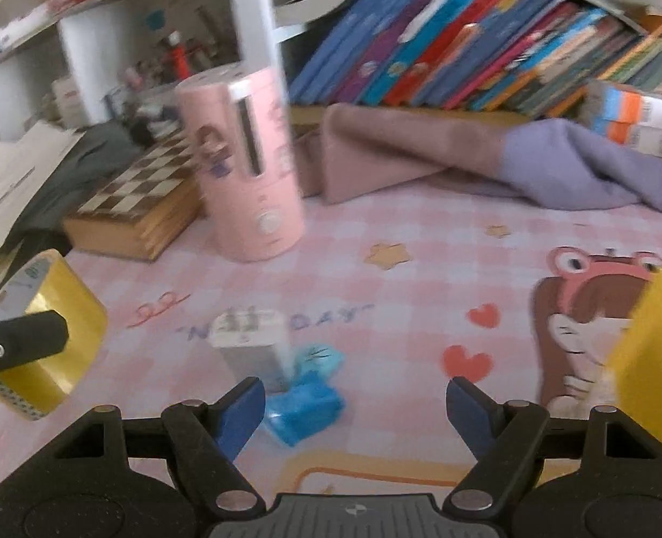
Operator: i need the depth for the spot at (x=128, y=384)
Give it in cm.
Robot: 27.2 centimetres
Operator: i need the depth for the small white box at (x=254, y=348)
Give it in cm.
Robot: 22.8 centimetres
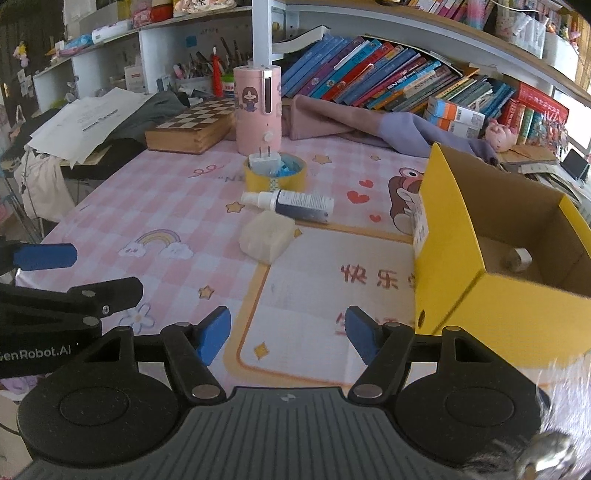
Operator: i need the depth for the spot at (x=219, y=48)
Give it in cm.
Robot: 75.0 centimetres
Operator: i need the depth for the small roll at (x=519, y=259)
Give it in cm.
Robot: 27.5 centimetres
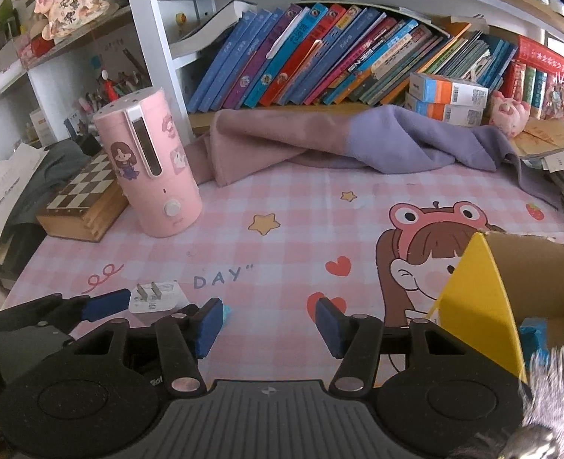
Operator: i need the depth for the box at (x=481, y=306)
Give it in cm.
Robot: 11.2 centimetres
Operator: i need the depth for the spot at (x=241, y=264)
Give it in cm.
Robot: 27.9 centimetres
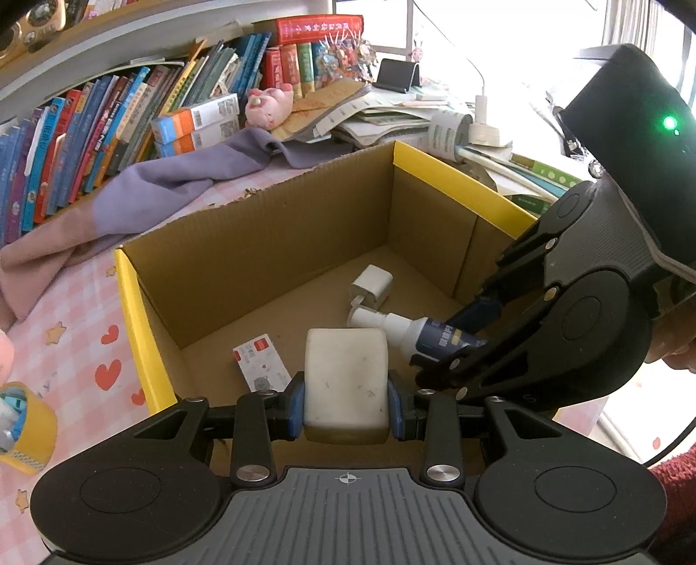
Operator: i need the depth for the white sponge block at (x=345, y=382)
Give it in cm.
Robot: 13.5 centimetres
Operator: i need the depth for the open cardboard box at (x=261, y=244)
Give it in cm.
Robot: 24.3 centimetres
